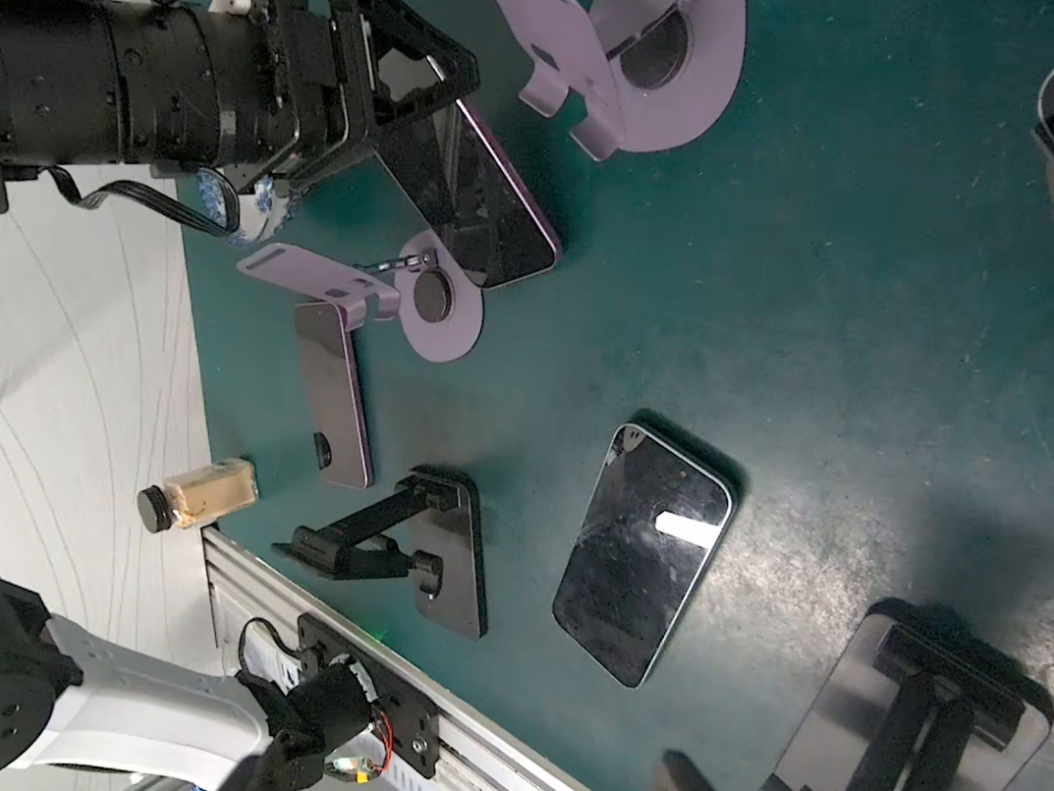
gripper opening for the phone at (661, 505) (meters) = 0.07
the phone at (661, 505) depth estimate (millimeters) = 356
